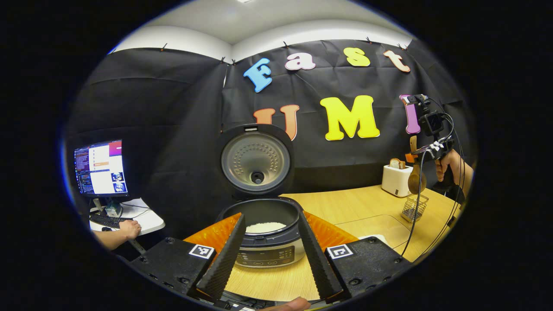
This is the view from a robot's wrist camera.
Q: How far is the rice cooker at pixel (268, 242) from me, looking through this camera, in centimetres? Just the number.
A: 18.6
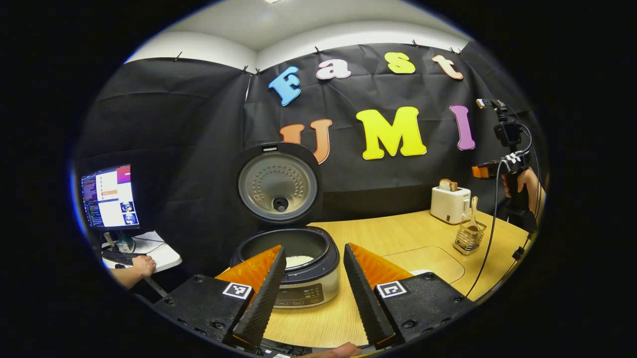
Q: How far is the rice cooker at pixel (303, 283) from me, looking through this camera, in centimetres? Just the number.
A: 17.9
